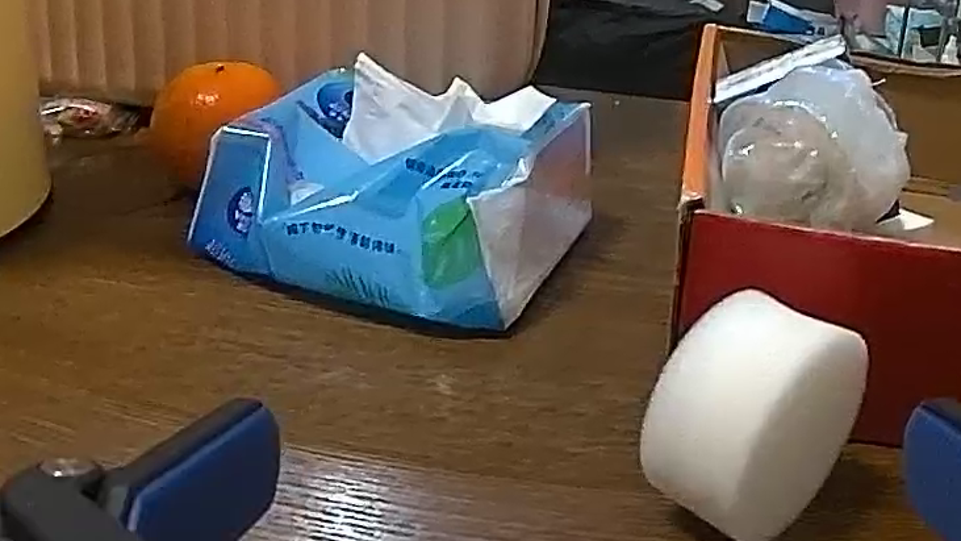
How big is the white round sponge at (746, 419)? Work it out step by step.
Real span ≈ 5.5 cm
Edge pixels: (698, 518), (800, 313)
Span in pixels = √((800 - 698)² + (518 - 313)²) = 229 px
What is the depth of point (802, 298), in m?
0.27
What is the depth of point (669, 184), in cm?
46.2
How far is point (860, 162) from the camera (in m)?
0.30
